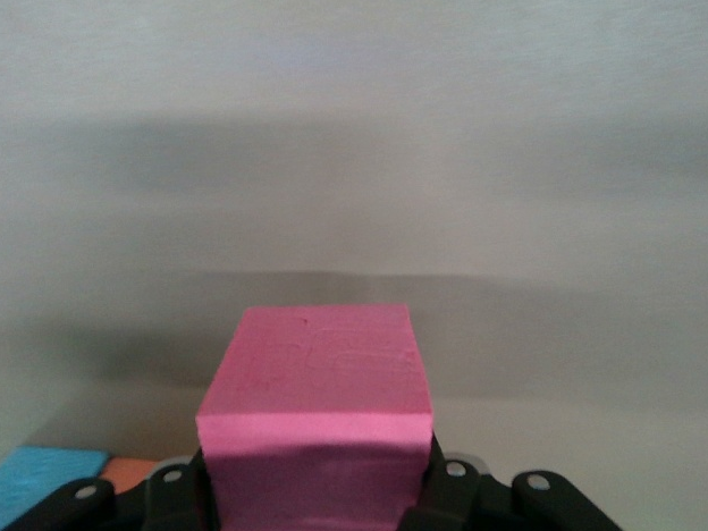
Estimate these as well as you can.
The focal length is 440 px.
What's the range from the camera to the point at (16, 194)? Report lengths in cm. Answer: 21.4 centimetres, roughly.
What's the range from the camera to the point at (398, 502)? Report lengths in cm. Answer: 11.9 centimetres, roughly.
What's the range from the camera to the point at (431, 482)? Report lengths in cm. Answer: 10.7 centimetres, roughly.
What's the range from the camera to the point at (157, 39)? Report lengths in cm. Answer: 18.0 centimetres, roughly.
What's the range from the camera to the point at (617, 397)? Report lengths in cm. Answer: 23.3 centimetres, roughly.
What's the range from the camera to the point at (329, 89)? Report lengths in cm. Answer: 18.4 centimetres, roughly.
